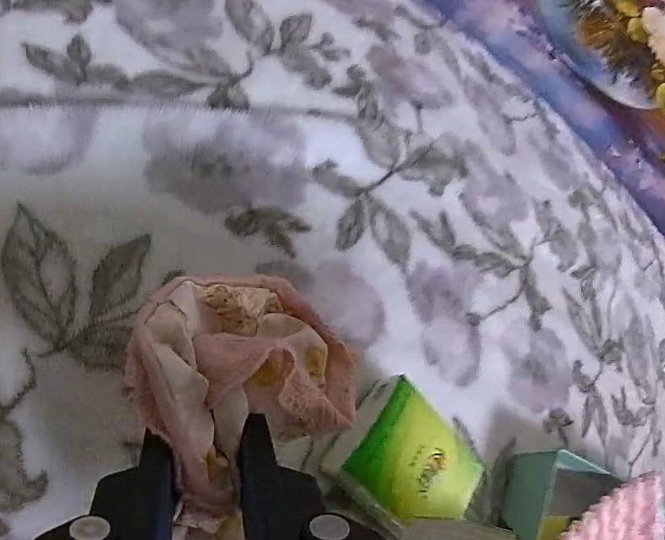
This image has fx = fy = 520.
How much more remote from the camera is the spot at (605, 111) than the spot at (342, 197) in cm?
The gap is 17.3 centimeters.
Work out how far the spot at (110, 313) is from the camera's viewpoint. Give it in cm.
16.8 centimeters from the camera.
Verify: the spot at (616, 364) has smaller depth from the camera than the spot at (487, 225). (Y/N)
N
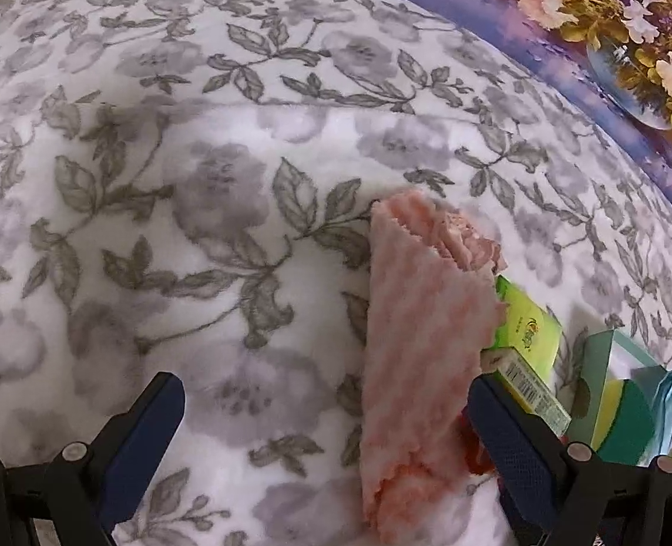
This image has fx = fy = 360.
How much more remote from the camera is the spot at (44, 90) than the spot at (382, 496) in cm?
The gap is 4.1 centimeters.
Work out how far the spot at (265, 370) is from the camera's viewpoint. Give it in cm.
17.7 centimeters from the camera.
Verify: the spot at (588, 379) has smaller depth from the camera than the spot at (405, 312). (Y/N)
N
